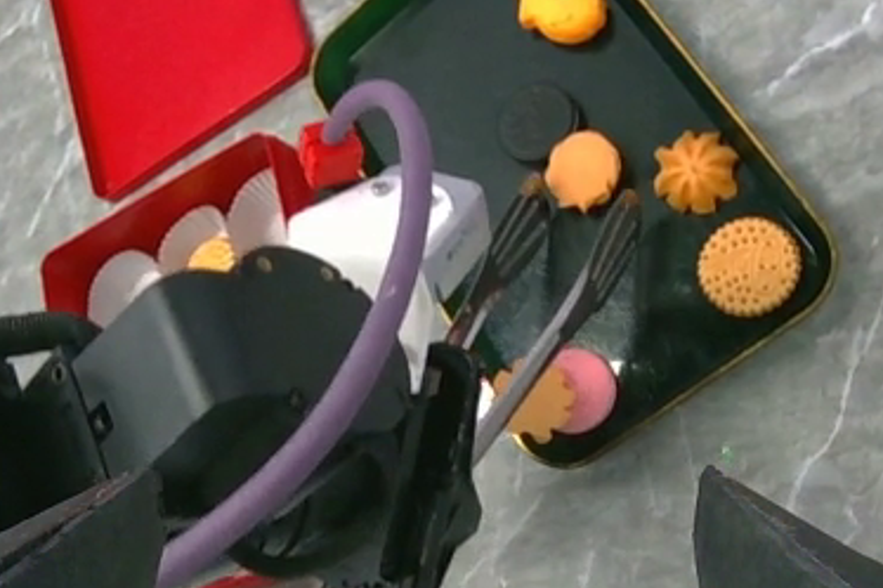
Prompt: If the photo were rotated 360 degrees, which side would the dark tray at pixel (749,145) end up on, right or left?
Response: right

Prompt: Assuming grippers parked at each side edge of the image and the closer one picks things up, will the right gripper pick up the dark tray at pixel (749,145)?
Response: yes

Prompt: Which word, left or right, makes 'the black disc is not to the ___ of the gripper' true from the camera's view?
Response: left

